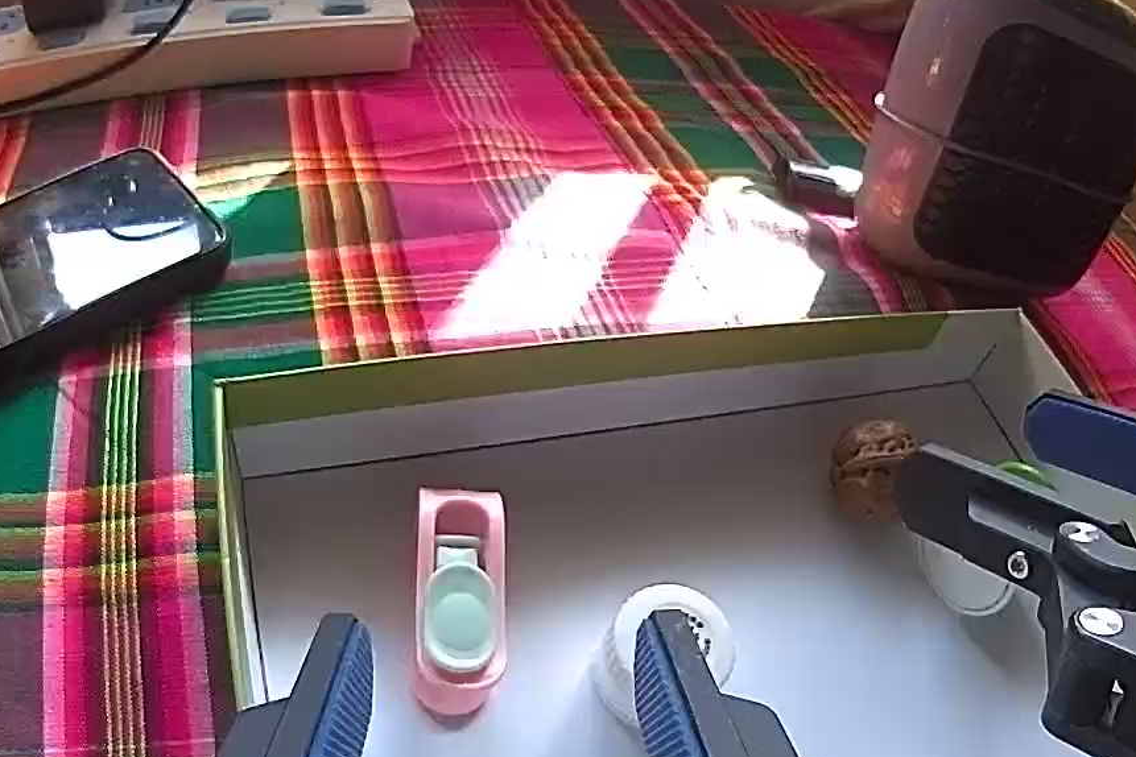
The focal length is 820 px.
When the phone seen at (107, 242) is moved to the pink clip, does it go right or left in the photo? Right.
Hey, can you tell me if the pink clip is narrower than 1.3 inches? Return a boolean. True
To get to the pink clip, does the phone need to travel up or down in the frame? Down.
